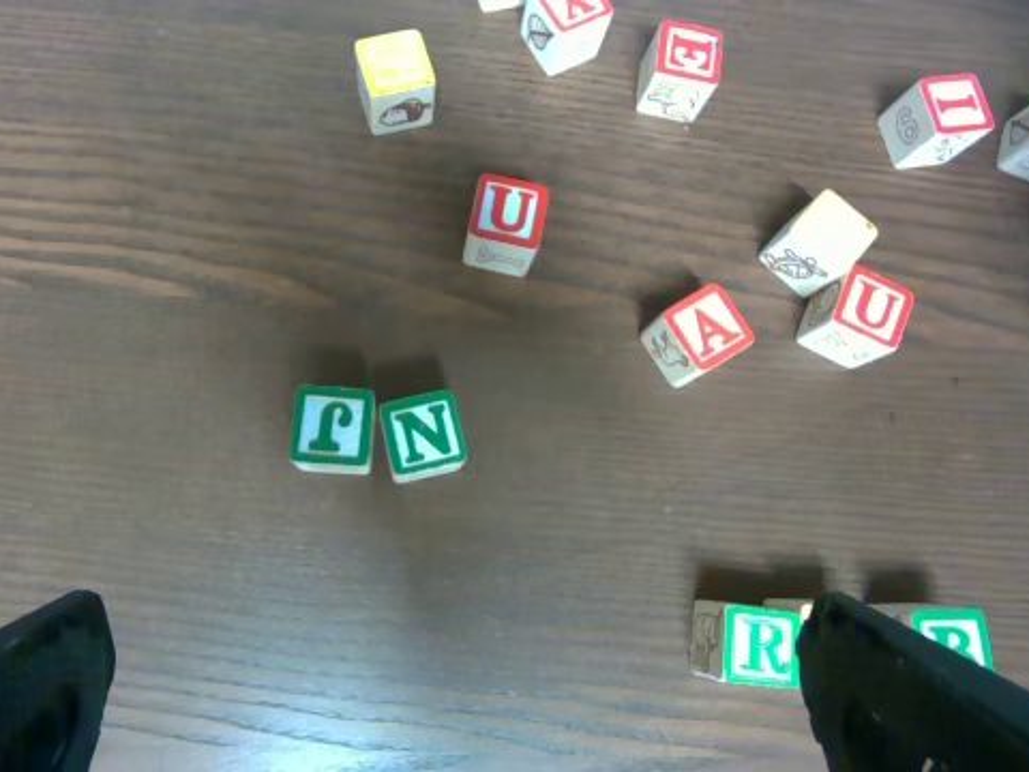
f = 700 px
A vertical line sweeps across the photo from right to left. Which does it reach last, the red-lettered cube at (x=697, y=333) or the green-lettered cube at (x=331, y=421)?
The green-lettered cube.

An arm moving in from the image's left side grabs the first object it reaches horizontally. Which is it, the green-lettered cube at (x=331, y=421) or the red-lettered cube at (x=697, y=333)?
The green-lettered cube.

